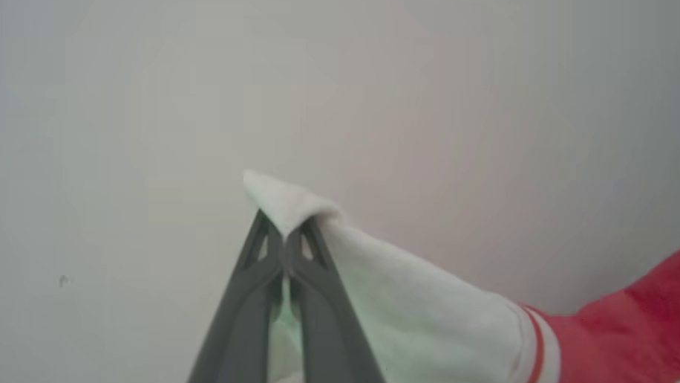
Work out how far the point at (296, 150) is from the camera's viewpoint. 31.4 centimeters
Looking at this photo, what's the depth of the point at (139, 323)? 26.0 centimeters
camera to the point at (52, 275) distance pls 24.8 centimeters
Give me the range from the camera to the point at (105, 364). 26.0 centimeters
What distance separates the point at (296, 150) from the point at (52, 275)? 21.0 centimeters
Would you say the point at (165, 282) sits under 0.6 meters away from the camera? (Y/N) Y
